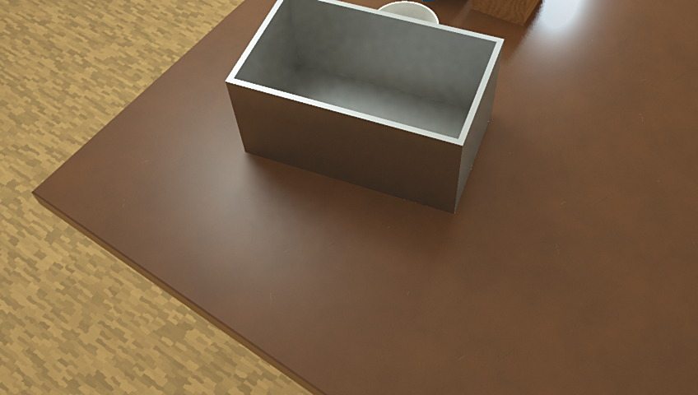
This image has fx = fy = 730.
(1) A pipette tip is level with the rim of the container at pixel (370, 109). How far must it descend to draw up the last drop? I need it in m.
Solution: 0.120
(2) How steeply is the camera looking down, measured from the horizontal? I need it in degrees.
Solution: 56
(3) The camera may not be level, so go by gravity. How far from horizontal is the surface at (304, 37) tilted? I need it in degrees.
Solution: 90
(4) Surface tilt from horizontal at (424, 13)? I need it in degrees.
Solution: 89
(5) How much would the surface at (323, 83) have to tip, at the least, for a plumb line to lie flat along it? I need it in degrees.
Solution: 90
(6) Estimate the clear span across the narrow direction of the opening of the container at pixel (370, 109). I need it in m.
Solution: 0.145
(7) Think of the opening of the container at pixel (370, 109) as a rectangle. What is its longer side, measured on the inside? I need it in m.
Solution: 0.254
